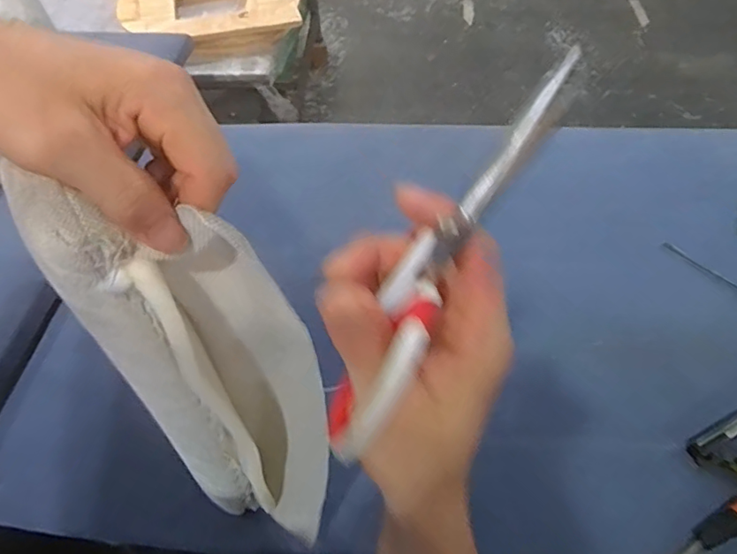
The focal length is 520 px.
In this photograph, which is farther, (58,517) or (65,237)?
(58,517)

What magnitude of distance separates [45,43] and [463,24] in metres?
2.747

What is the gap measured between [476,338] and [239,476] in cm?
36.1

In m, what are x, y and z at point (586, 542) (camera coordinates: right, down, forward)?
(0.228, 0.277, 0.537)

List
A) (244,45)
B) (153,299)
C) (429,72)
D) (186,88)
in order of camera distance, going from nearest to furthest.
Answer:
(186,88)
(153,299)
(244,45)
(429,72)

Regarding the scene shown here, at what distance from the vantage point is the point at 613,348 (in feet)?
2.202

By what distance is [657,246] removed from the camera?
78.2 cm

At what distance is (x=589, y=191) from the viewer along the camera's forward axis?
2.847 feet

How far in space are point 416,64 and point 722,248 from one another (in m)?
1.981

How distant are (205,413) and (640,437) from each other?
0.470 metres

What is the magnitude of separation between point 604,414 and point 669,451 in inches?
2.97

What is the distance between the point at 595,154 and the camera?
0.900 metres

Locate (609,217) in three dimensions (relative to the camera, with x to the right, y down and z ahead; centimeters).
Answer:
(39.8, -9.8, 83.1)

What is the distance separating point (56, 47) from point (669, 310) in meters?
0.743

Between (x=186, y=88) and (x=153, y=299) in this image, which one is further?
(x=153, y=299)

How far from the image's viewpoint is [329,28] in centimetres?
267.1

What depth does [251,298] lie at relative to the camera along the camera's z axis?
0.317m

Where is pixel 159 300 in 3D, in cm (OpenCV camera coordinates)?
(-10.5, 1.2, 27.1)

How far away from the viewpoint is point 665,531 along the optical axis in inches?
20.09

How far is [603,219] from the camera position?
0.833 metres

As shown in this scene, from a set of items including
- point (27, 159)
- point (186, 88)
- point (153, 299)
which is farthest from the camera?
point (153, 299)

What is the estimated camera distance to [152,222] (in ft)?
0.809

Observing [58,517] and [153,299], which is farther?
[58,517]
